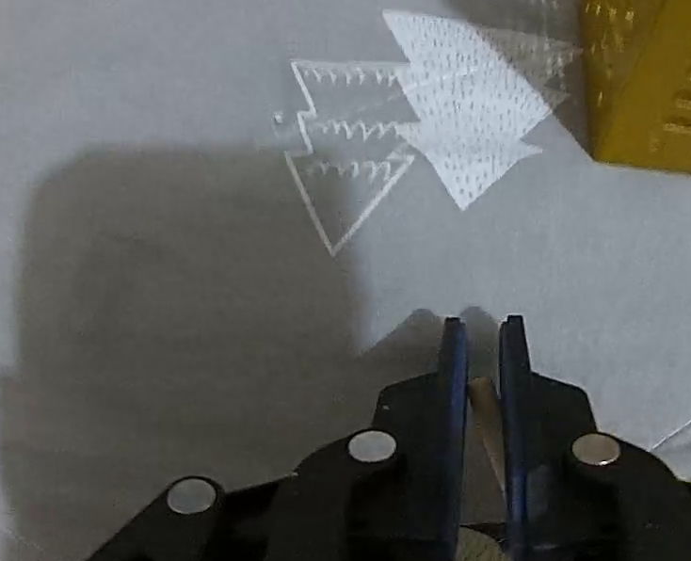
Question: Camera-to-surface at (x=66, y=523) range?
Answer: around 12.4cm

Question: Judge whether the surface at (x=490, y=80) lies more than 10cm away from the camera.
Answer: yes

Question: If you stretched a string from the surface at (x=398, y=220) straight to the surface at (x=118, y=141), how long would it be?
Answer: around 9.1cm

